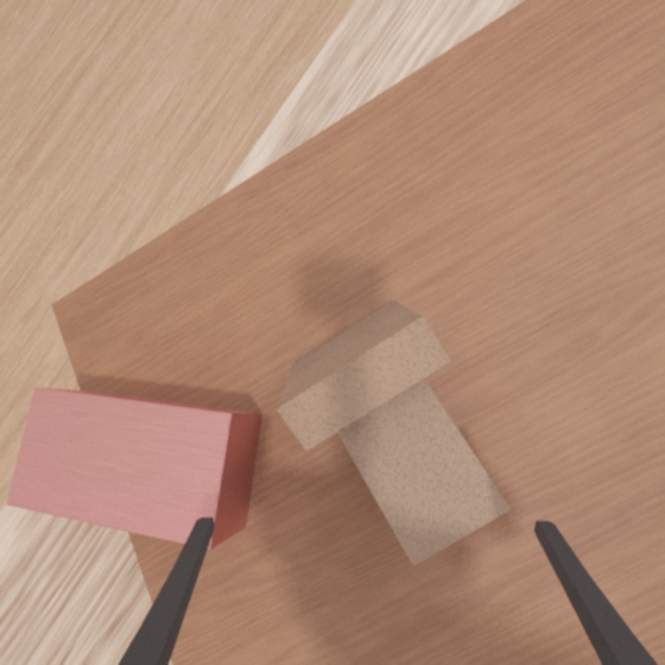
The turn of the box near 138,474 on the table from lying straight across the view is 7 deg.
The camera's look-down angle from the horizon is 73 deg.
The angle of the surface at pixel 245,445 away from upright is 0 deg.
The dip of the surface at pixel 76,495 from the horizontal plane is 0 deg.
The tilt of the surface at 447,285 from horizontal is 0 deg.
